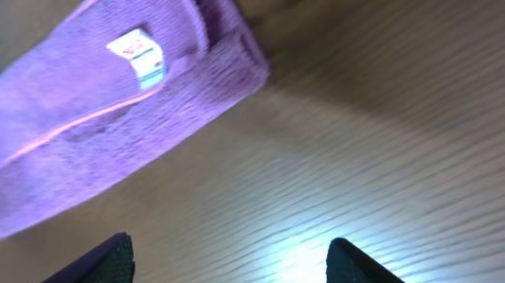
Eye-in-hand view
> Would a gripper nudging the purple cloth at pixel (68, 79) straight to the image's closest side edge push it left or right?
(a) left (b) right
a
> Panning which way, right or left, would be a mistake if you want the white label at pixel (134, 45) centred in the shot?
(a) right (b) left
a
